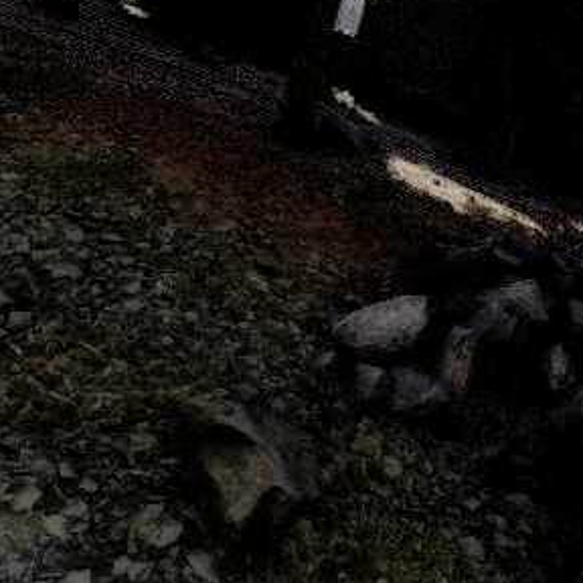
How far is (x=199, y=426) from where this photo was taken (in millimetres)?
4611

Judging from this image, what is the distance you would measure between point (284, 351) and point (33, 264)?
2.46 meters

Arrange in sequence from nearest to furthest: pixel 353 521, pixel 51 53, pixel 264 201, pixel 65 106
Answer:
1. pixel 353 521
2. pixel 264 201
3. pixel 65 106
4. pixel 51 53

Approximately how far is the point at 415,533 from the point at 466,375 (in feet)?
5.20

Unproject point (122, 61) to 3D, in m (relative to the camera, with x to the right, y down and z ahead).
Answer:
(-2.79, -3.85, 11.52)

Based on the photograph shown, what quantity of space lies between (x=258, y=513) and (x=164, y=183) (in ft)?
15.9

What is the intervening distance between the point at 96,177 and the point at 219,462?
14.8ft

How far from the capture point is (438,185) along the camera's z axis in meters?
11.3

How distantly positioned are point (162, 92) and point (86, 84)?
45.0 inches

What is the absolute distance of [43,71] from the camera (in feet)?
32.1

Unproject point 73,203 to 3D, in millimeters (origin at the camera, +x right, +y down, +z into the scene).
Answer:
(-2283, -920, 7258)

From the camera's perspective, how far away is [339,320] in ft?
20.6

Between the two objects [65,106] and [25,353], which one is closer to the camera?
[25,353]

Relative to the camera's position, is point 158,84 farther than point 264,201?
Yes

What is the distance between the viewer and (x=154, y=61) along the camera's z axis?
42.9ft

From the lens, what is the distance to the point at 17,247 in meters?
6.40

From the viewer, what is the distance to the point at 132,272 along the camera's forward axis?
6485mm

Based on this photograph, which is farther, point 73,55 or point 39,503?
point 73,55

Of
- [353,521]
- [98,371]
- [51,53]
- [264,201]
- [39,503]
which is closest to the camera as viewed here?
[39,503]

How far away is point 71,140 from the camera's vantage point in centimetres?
839

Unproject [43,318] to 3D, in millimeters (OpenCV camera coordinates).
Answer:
(-2060, 247, 5700)

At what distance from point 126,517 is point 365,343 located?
2689mm

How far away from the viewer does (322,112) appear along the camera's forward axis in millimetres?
15254
